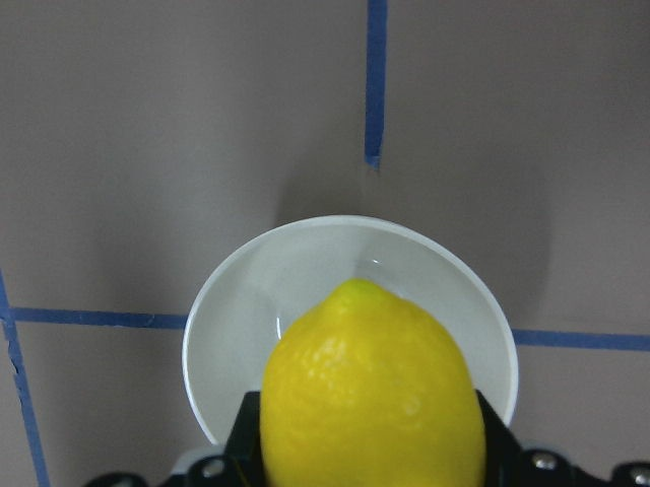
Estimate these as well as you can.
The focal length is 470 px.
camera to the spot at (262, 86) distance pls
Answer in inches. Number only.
9.8
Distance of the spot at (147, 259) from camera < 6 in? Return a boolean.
false
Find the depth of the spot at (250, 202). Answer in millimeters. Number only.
268
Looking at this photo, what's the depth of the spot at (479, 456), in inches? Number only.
4.9
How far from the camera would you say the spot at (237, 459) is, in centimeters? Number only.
11.5
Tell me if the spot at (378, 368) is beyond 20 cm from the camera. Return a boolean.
false
